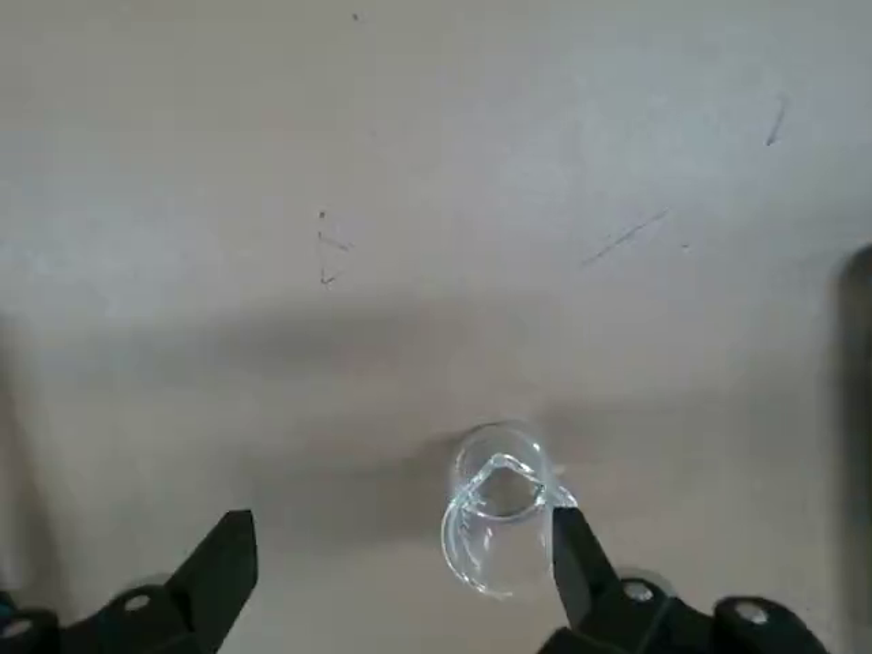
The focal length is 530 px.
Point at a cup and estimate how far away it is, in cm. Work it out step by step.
Location: (496, 525)
Endpoints: (470, 587), (535, 435)
Size in pixels = √((535 − 470)² + (587 − 435)²) = 165 px
Real size ≈ 8.1 cm
Distance from the camera = focal length × real size / size in pixels = 530 × 8.1 / 165 = 26.0 cm
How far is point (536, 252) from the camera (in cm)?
22.6
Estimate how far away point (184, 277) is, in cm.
23.4
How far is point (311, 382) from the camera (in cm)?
23.8
